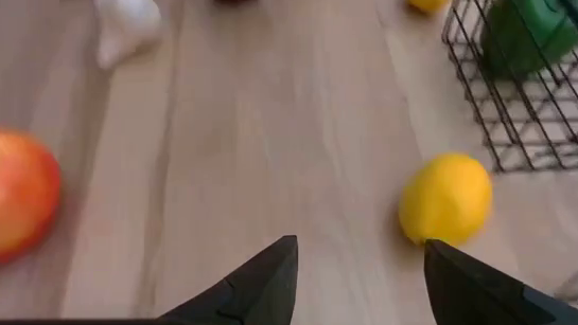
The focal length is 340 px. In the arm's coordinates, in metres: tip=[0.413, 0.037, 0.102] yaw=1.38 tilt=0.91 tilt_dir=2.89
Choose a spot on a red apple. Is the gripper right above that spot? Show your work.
Red apple: pixel (25, 168)
Where the gripper would land: (337, 321)
Offset right in the picture ≈ -0.164 m
Offset up in the picture ≈ 0.060 m
Picture right, in the arm's axes = (cos(yaw), sin(yaw)) = (cos(1.38), sin(1.38)) = (0.190, 0.982)
Picture up, in the arm's axes = (-sin(yaw), cos(yaw)) = (-0.982, 0.190)
Move = offset right * picture right + offset up * picture up = -0.164 * (0.190, 0.982) + 0.060 * (-0.982, 0.190) = (-0.090, -0.150) m
Target = tip + move = (0.413, 0.037) + (-0.090, -0.150) = (0.323, -0.113) m
Distance to move = sqrt((-0.090)^2 + (-0.150)^2) = 0.175 m
Lined up (within 0.02 m)? 0.175 >= 0.02, so no
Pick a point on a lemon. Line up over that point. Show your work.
Lemon: pixel (444, 202)
Where the gripper would land: (337, 321)
Offset right in the picture ≈ 0.059 m
Offset up in the picture ≈ 0.058 m
Picture right, in the arm's axes = (cos(yaw), sin(yaw)) = (cos(1.38), sin(1.38)) = (0.190, 0.982)
Picture up, in the arm's axes = (-sin(yaw), cos(yaw)) = (-0.982, 0.190)
Move = offset right * picture right + offset up * picture up = 0.059 * (0.190, 0.982) + 0.058 * (-0.982, 0.190) = (-0.046, 0.069) m
Target = tip + move = (0.413, 0.037) + (-0.046, 0.069) = (0.367, 0.106) m
Distance to move = sqrt((-0.046)^2 + 0.069^2) = 0.083 m
Lined up to begin with (within 0.02 m)? 0.083 >= 0.02, so no
